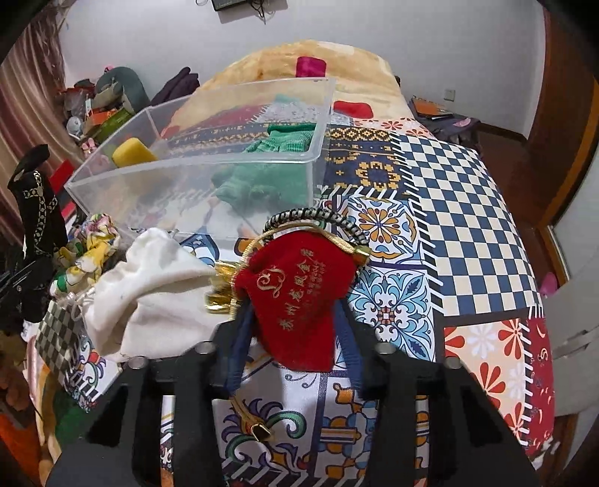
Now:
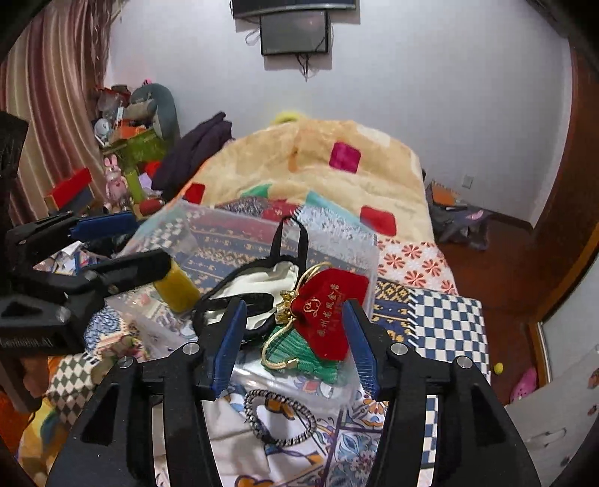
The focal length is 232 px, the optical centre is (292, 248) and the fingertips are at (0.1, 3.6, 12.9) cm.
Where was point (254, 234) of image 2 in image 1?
[221, 124]
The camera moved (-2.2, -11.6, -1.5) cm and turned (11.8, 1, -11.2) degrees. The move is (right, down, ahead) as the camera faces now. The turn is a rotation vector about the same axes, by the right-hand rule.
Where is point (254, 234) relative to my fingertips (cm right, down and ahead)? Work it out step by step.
Same point in image 1: (221, 124)
Lens distortion: too large to triangulate
Depth by eye ≈ 29.9 cm
Right of the camera = (x - centre x) * depth / focal length = (254 - 292) * 29.9 / 232 = -4.9 cm
Down from the camera = (y - centre y) * depth / focal length = (234 - 248) * 29.9 / 232 = -1.8 cm
From the fingertips = (right, down, depth) - fingertips = (-4.9, -1.8, 29.9) - (0.1, 3.6, 12.9) = (-5.0, -5.4, 17.0) cm
Would closing now pinch that exact spot? no
